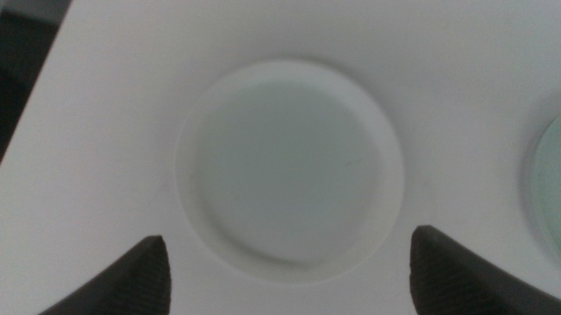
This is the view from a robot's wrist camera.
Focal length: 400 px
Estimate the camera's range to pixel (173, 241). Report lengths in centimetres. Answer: 30.5 cm
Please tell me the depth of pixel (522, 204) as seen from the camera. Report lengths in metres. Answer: 0.362 m
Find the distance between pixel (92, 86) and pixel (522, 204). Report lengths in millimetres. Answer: 388 mm
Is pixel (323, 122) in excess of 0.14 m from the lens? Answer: Yes
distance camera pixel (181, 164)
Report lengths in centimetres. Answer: 31.1 cm
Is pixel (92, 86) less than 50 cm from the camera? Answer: Yes
